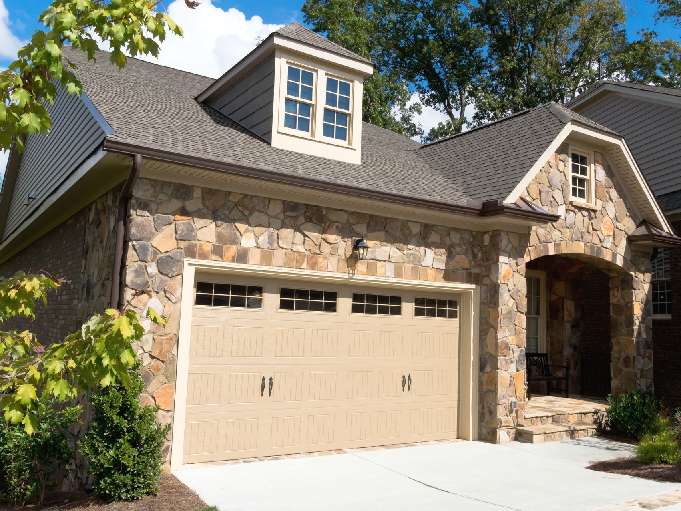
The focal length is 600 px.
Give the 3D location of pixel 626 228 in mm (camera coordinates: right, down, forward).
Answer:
(5719, -532, 11817)

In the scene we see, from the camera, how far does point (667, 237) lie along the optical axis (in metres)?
11.5

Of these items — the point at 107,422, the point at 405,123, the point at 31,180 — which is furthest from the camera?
the point at 405,123

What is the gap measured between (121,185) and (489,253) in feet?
19.6

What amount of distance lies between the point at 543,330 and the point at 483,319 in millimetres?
5111

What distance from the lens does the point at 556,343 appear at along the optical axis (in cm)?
1463

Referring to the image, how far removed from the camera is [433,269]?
31.9ft

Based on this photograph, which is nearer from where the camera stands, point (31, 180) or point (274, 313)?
point (274, 313)

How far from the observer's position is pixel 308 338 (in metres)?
8.57

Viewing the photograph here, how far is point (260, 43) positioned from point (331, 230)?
11.5 feet

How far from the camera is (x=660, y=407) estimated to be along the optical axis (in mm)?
11279

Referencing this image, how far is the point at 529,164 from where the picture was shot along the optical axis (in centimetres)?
1036

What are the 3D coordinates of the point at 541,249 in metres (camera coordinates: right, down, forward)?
(3.58, -0.10, 10.55)

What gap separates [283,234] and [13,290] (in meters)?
4.13

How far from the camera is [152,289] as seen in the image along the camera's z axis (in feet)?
23.8

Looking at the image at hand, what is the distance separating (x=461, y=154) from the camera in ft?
42.3

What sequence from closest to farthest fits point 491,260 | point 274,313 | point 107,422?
point 107,422
point 274,313
point 491,260

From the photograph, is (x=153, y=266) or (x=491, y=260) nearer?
(x=153, y=266)

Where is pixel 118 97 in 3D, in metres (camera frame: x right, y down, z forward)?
(-3.47, -2.46, 9.37)

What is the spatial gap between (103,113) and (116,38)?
14.6ft

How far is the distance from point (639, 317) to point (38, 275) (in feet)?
35.9

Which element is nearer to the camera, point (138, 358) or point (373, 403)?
point (138, 358)

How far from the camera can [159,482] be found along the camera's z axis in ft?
21.9
